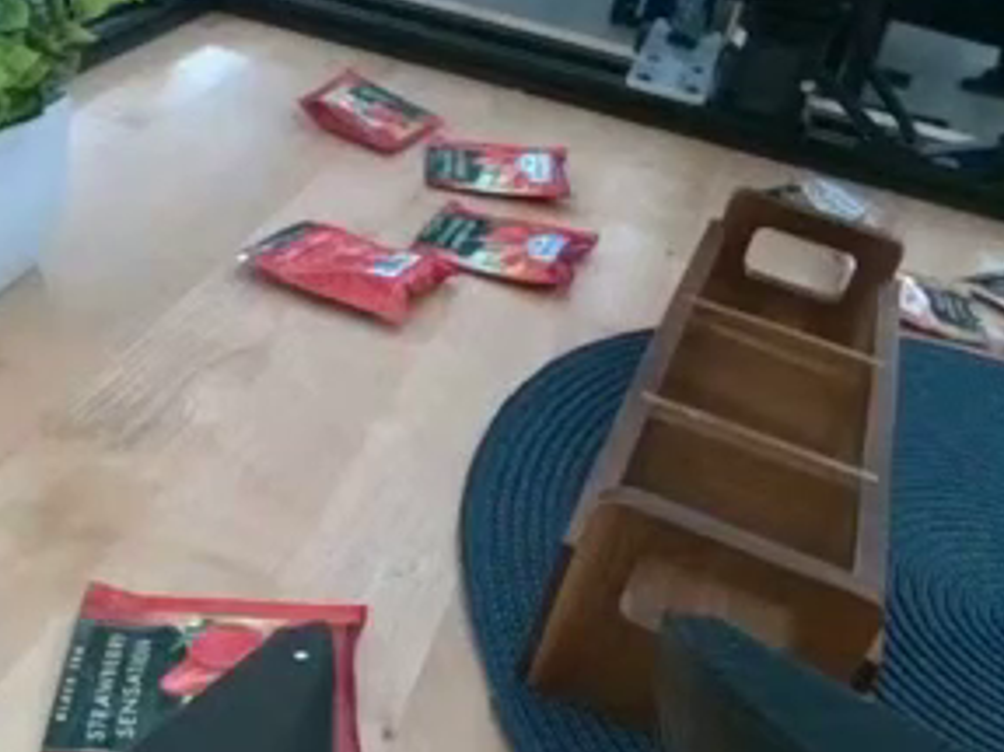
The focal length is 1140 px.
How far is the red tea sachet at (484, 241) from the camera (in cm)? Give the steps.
Actual size ≈ 7.2 cm
Edge pixels: (423, 229), (577, 261)
Size in the image = √((577 − 423)² + (261 − 229)²) = 157 px
Depth = focal length × actual size ÷ size in the image = 1140 × 7.2 ÷ 157 = 52.3 cm
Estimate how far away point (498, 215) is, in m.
0.56
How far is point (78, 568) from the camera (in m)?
0.32
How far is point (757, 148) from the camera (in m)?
0.70
